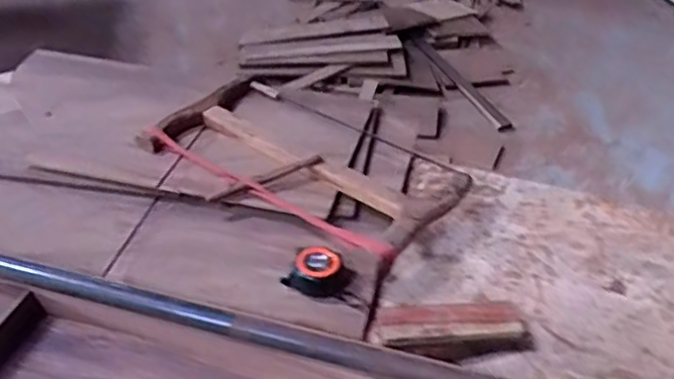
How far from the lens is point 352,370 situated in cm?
66.9

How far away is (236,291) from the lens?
2.619 feet

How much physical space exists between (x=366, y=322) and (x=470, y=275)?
0.524ft

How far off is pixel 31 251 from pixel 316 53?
5.157 feet

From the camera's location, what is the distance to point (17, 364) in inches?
27.88

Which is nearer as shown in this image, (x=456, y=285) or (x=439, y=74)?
(x=456, y=285)

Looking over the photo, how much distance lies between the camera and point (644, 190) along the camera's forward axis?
6.790 ft

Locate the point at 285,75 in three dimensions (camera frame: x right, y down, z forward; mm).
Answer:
(-183, -404, 2298)

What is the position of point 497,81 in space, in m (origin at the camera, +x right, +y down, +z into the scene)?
(0.615, -0.414, 2.482)

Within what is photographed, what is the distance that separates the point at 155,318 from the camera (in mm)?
727

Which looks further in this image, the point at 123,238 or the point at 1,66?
the point at 1,66

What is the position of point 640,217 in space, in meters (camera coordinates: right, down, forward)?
(0.429, 0.039, 0.914)

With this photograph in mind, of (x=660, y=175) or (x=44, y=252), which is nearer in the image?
(x=44, y=252)

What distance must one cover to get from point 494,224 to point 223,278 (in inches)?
14.81

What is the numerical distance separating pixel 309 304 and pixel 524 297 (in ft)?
0.87

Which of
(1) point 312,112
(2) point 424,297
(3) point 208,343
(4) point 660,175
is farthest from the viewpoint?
(4) point 660,175

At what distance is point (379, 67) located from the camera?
7.720 ft

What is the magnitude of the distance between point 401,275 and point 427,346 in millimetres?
125

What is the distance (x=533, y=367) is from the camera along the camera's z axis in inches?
28.67

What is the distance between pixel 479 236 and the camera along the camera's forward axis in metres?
0.88

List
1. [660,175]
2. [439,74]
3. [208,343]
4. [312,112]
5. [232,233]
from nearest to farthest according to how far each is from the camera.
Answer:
[208,343] < [232,233] < [312,112] < [660,175] < [439,74]

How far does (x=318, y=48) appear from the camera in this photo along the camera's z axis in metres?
2.37

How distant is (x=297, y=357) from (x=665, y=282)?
1.578 feet
